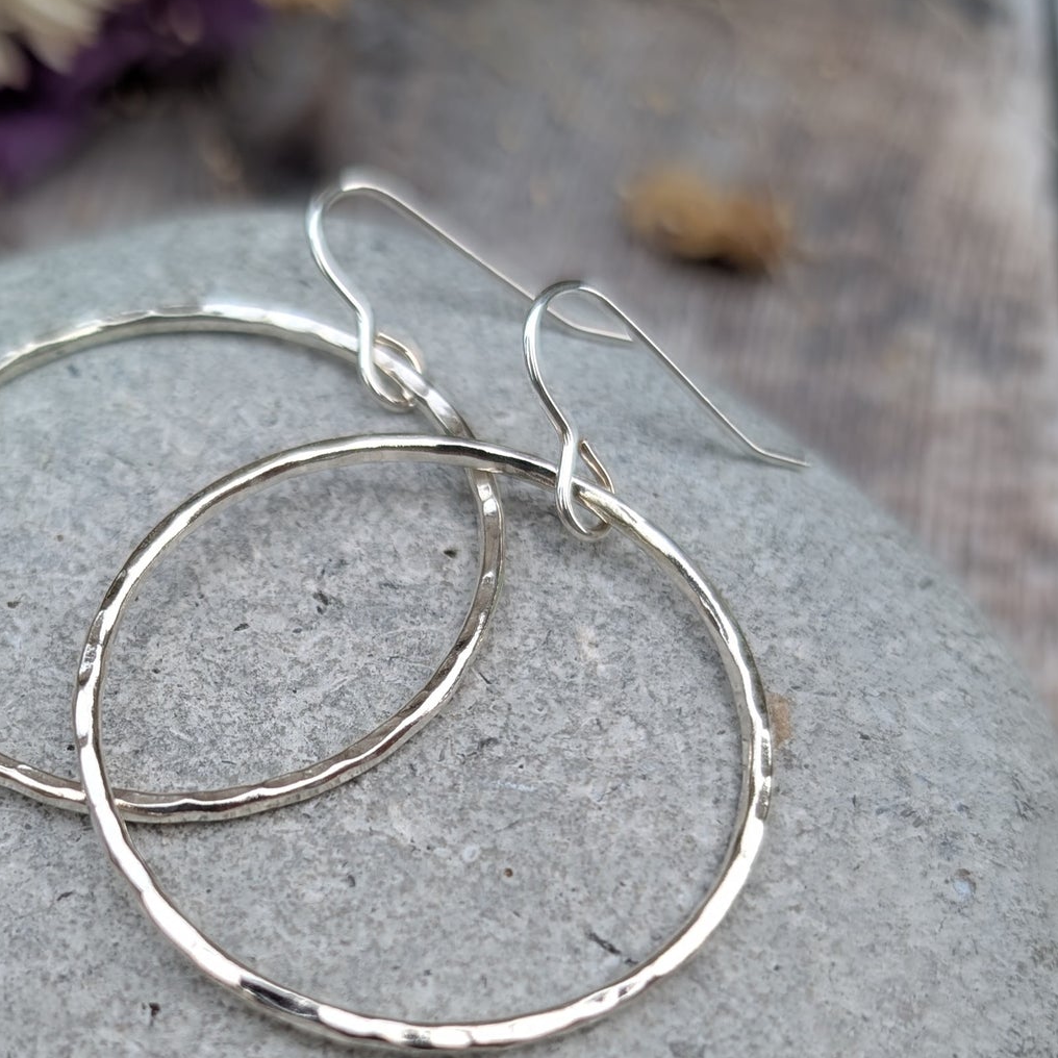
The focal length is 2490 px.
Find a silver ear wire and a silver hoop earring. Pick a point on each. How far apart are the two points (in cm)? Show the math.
Silver ear wire: pixel (363, 308), depth ≈ 15.7 cm
Silver hoop earring: pixel (584, 528), depth ≈ 15.1 cm
Difference in the image plane ≈ 1.9 cm
Depth difference = 15.7 − 15.1 = 0.6 cm
Distance = √(difference in the image plane² + depth difference²) = √(1.9² + 0.6²) = 2.0 cm
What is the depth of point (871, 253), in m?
0.21
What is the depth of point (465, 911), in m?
0.14
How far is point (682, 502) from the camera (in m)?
0.15
